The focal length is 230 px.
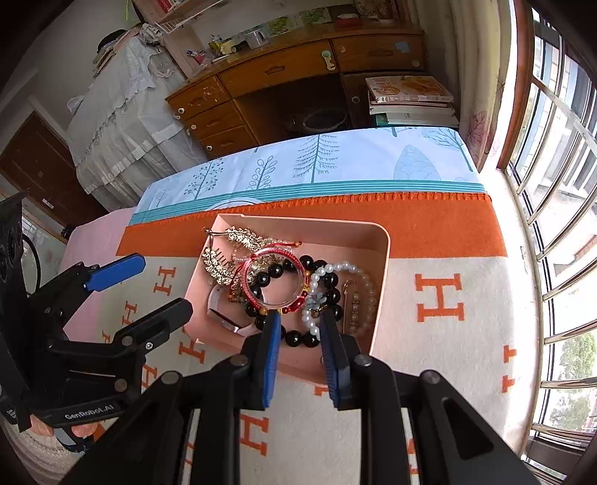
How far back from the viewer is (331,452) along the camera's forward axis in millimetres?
144

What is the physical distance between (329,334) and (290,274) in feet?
0.441

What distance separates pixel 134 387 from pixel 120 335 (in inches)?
1.30

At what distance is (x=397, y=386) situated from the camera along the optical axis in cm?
6.6

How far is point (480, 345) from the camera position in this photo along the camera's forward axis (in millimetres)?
141

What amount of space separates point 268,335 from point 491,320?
0.193 meters

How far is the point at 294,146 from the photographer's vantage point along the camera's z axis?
328 mm

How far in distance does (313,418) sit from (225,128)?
1225mm

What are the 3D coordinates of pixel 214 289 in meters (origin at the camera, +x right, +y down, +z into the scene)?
(-0.090, 0.035, 0.230)

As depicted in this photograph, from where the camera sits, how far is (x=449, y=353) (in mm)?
150

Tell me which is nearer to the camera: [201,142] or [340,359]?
[340,359]

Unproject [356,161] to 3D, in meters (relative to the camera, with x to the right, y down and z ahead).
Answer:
(0.074, -0.124, 0.272)

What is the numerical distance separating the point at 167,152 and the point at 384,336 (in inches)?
53.42

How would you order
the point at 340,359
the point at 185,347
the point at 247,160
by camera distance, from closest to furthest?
the point at 340,359 < the point at 185,347 < the point at 247,160

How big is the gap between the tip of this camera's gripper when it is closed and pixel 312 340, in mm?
63

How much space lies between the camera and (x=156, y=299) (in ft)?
0.947

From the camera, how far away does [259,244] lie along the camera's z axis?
0.800 ft

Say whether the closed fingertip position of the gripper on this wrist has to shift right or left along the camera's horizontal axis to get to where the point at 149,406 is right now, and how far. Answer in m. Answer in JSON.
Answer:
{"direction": "left", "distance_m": 0.050}

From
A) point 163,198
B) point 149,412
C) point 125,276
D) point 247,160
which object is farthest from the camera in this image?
point 163,198

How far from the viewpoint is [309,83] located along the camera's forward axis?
38.92 inches

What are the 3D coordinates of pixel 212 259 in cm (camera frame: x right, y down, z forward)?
(-8.5, 0.3, 21.3)

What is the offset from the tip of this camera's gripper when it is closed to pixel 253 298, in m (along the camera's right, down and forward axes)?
(-0.041, 0.000, 0.064)

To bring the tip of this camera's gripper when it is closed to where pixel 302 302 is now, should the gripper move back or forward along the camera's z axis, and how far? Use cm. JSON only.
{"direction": "forward", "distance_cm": 6.7}

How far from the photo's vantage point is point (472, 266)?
171 millimetres

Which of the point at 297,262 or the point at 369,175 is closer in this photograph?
the point at 297,262

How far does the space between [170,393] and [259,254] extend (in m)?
0.159
